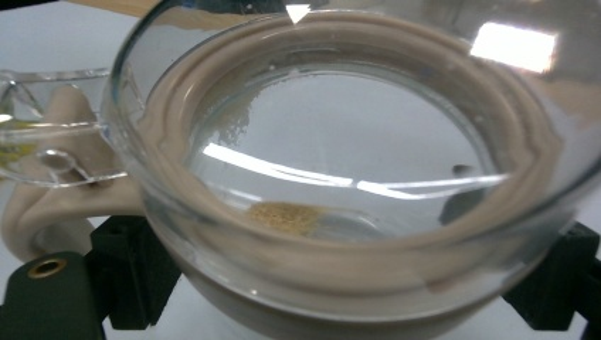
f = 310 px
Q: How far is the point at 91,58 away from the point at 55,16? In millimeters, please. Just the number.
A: 147
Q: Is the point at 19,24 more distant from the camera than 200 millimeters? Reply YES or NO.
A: YES
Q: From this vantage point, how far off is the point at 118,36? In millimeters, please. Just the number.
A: 341
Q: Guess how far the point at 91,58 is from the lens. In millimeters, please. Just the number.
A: 308
